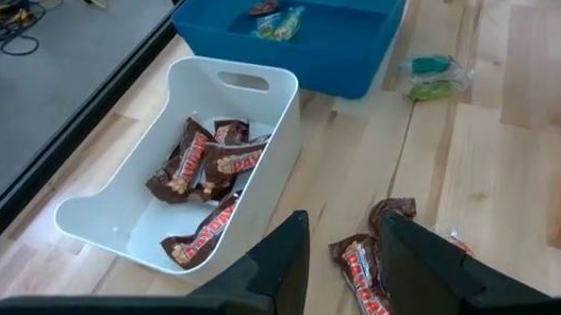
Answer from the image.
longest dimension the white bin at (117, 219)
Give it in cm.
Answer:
I'd put the white bin at (117, 219) at 22.1 centimetres.
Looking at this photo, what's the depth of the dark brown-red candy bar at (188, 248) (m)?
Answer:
About 0.284 metres from the camera.
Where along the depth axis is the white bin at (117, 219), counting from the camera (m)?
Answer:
Roughly 0.308 metres.
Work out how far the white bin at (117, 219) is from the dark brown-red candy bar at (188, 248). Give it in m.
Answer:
It's about 0.080 metres.
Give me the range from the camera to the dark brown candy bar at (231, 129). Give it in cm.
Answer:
I'd estimate 35.2 centimetres.
